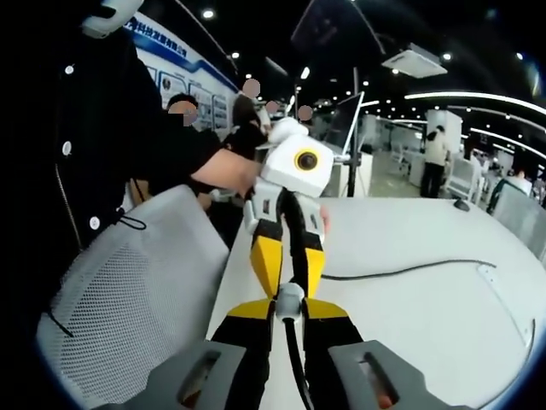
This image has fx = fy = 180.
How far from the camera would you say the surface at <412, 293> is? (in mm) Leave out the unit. 230
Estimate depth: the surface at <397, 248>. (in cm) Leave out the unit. 35.0
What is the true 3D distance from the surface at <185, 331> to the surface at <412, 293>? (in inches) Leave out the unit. 14.5
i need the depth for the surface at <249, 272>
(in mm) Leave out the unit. 313
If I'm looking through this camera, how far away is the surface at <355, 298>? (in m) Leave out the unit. 0.247
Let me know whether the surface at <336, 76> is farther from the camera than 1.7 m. yes
